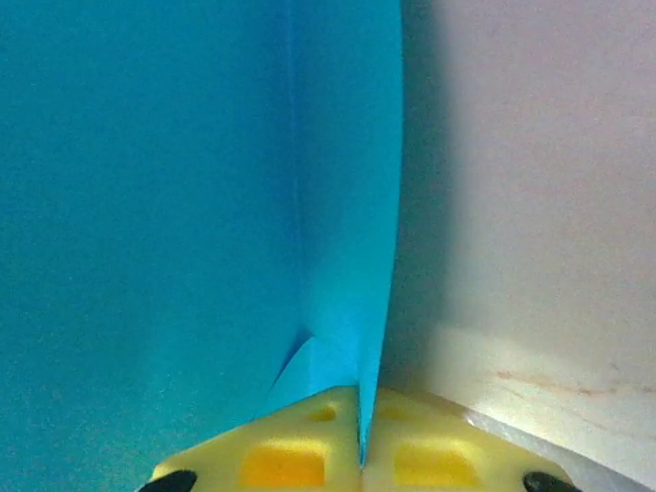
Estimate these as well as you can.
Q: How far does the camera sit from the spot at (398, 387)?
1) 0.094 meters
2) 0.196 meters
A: 1
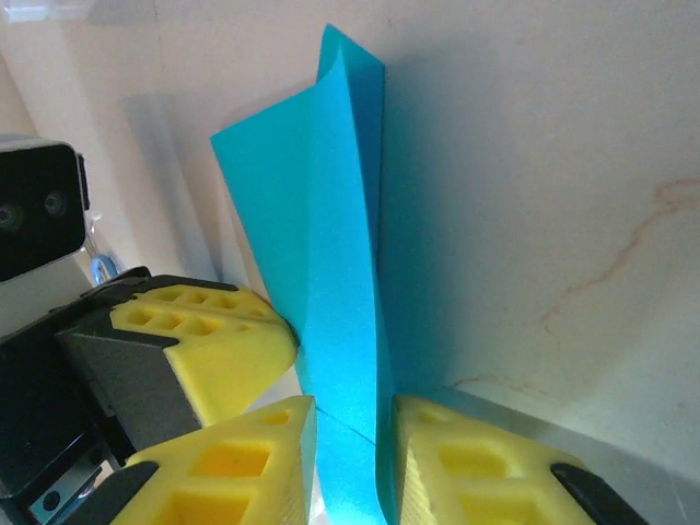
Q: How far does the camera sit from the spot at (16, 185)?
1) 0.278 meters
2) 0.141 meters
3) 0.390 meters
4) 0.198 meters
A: 2
